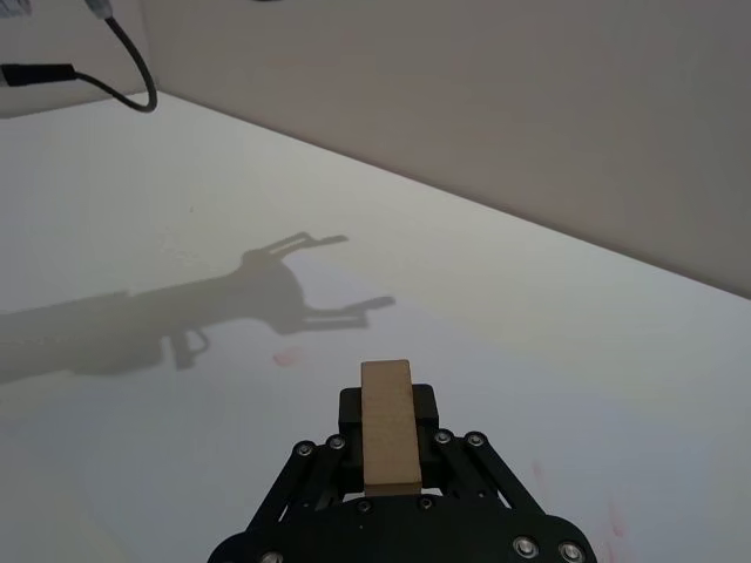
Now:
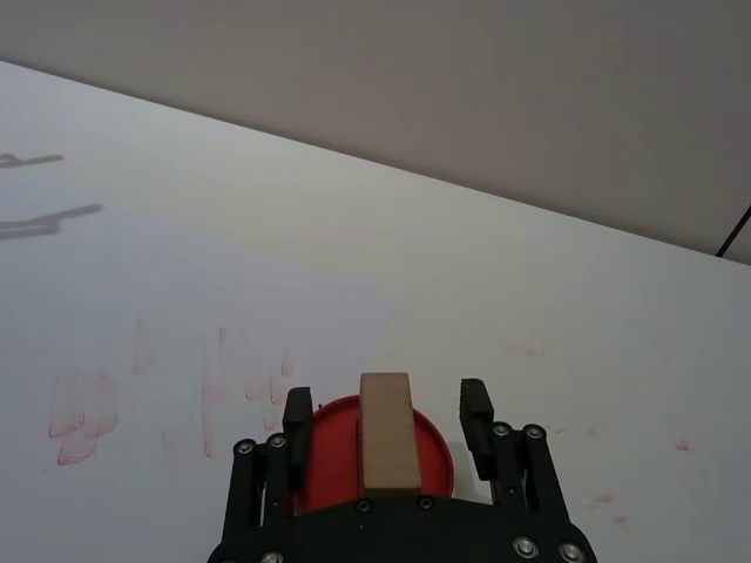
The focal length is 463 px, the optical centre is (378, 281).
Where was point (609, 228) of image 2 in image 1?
out of view
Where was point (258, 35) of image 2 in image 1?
[528, 129]
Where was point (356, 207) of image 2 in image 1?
[632, 322]
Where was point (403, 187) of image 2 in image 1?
[675, 299]
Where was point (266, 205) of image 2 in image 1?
[541, 311]
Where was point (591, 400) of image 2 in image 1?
out of view
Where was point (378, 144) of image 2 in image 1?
[639, 245]
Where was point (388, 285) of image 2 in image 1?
[697, 432]
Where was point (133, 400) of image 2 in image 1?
hidden
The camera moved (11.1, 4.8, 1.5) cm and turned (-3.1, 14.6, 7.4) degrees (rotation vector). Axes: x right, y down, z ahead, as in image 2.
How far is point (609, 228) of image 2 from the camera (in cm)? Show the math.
In image 1: out of view, so can't triangulate
Depth ≈ 38.0 cm
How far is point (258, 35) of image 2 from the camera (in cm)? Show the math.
In image 1: (528, 129)
Lens distortion: small
Corrected for the turn = (528, 129) rotated by (3.1, -14.6, -7.4) degrees = (385, 98)
Parallax in x = 385 − 258 = 127 px
Pixels from centre = 385 − 378 = 7 px
Depth = (focal length × move right − pixels from centre × move ahead) ÷ parallax = (463 × 11.1 − 7 × 1.5) ÷ 127 = (5139.3 − 10.5) ÷ 127 = 5128.8 ÷ 127 = 40.4 cm
